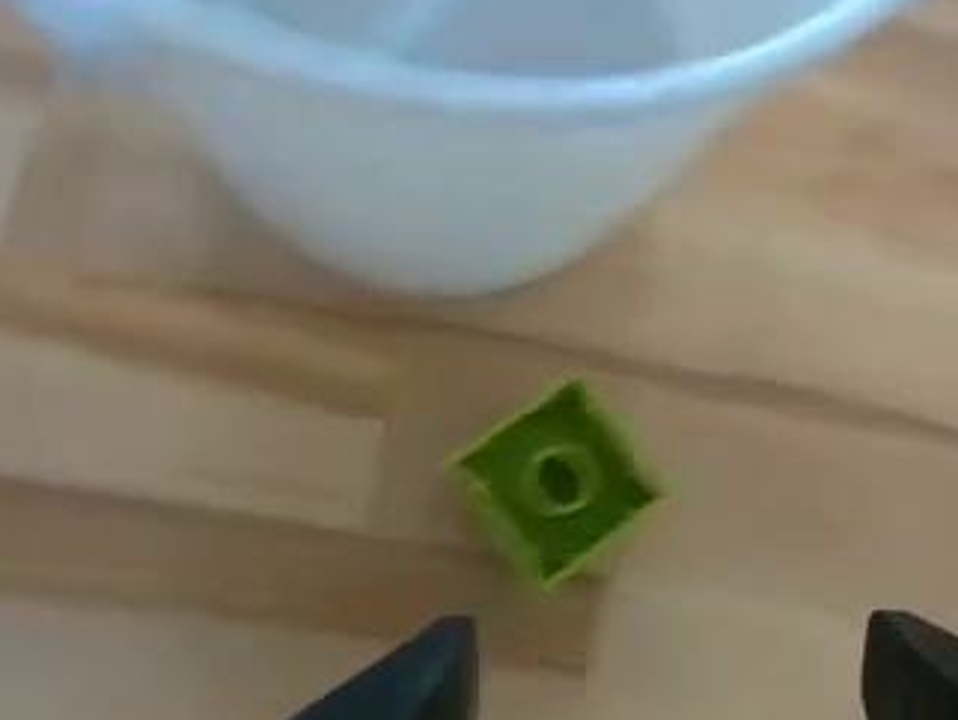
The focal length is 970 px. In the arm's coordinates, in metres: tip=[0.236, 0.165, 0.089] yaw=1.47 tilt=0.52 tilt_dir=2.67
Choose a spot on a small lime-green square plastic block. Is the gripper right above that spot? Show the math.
Small lime-green square plastic block: pixel (560, 486)
Spot straight below the gripper: (545, 634)
Offset right in the picture ~ -0.001 m
Offset up in the picture ~ 0.029 m
Picture right, in the arm's axes = (cos(yaw), sin(yaw)) = (cos(1.47), sin(1.47)) = (0.101, 0.995)
Picture up, in the arm's axes = (-sin(yaw), cos(yaw)) = (-0.995, 0.101)
Move = offset right * picture right + offset up * picture up = -0.001 * (0.101, 0.995) + 0.029 * (-0.995, 0.101) = (-0.029, 0.002) m
Goal = tip + move = (0.236, 0.165) + (-0.029, 0.002) = (0.207, 0.167) m
Distance to move = sqrt((-0.029)**2 + 0.002**2) = 0.029 m
Lined up (within 0.02 m)? 0.029 >= 0.02, so no
